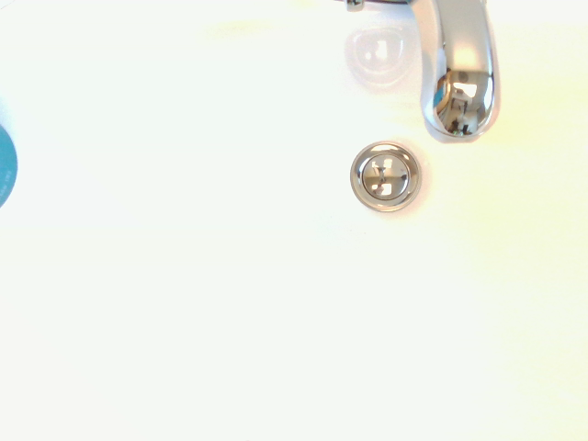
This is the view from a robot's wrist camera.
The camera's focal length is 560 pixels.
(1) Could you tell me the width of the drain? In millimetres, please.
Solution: 64 mm
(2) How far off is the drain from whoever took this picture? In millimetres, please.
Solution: 506 mm
